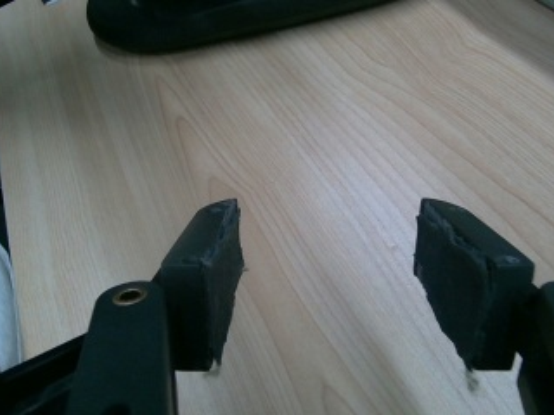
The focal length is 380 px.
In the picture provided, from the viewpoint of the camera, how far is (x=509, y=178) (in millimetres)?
180

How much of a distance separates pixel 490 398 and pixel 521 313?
0.314ft

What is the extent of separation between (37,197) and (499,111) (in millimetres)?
284

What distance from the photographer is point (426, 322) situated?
0.160 meters

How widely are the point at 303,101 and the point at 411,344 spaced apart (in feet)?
0.504

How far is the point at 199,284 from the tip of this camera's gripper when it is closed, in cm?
5.4

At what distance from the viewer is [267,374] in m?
0.166

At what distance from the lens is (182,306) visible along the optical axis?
0.223ft

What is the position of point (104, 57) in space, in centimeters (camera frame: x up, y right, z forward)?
(11.9, -13.6, 30.6)

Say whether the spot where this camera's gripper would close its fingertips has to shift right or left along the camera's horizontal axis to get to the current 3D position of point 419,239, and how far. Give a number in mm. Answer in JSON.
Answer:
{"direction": "right", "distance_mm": 25}

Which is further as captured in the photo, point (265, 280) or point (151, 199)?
point (151, 199)

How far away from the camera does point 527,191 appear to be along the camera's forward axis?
0.576ft

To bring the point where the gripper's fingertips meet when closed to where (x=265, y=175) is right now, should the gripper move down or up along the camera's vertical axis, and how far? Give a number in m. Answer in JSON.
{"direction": "up", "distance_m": 0.025}

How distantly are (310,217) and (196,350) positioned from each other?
5.24 inches

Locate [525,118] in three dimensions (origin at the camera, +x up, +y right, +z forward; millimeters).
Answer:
(48, 134, 194)

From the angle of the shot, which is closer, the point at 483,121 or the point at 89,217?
the point at 483,121

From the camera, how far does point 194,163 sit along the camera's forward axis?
23.2 cm

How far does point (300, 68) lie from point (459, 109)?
10.5cm

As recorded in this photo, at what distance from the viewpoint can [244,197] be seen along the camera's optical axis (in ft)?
0.695

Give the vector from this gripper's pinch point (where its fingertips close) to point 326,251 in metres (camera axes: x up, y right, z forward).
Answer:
(-0.015, 0.009, 0.074)

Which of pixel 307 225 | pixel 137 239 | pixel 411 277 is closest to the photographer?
pixel 411 277

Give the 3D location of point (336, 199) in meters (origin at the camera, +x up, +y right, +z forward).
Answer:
(0.004, 0.032, 0.198)

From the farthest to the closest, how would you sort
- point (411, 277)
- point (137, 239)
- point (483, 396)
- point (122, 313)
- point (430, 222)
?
point (137, 239)
point (411, 277)
point (483, 396)
point (430, 222)
point (122, 313)

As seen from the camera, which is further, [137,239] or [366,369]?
[137,239]

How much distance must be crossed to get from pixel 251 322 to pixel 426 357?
7.9cm

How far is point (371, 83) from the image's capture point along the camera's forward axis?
0.753 feet

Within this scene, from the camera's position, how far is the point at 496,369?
7.5cm
